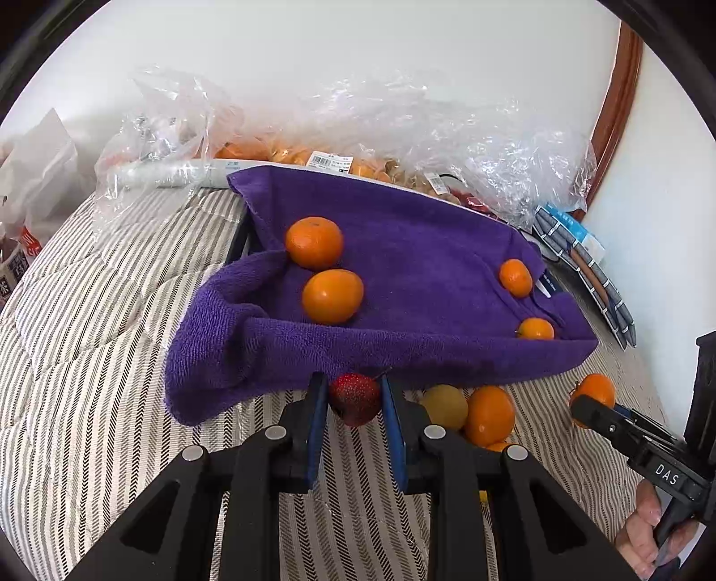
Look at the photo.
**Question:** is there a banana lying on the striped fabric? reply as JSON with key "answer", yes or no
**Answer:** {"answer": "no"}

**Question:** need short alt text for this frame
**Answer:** A gripper reaches toward fruit on a striped bedspread, in front of a box lined with purple cloth.

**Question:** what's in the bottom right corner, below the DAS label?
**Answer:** It's a person's hand holding a black gripper device.

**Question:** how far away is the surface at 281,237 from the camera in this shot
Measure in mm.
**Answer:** 202

